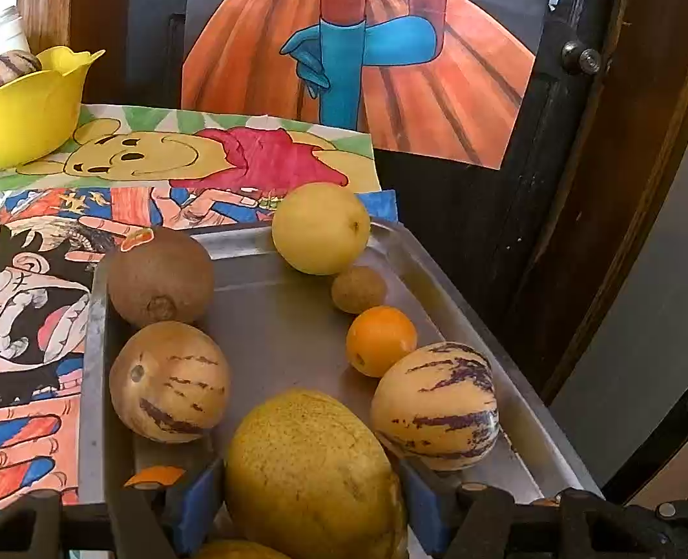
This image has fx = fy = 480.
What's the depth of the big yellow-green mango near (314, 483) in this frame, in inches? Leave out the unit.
4.4
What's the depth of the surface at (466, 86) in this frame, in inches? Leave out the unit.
30.7
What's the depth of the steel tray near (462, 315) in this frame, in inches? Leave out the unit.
10.2
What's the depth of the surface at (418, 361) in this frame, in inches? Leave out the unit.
7.1
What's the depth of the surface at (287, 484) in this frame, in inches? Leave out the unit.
4.4
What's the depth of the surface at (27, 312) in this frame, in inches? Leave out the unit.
9.0
